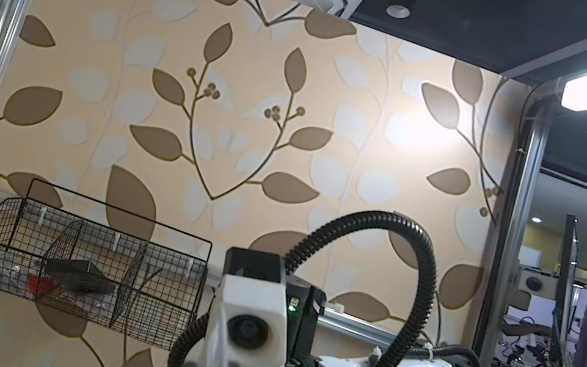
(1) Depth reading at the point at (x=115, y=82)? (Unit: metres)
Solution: 0.736
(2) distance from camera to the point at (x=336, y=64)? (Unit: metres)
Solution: 0.831
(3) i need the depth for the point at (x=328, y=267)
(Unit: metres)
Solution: 0.826
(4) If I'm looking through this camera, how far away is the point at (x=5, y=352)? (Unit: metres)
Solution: 0.695
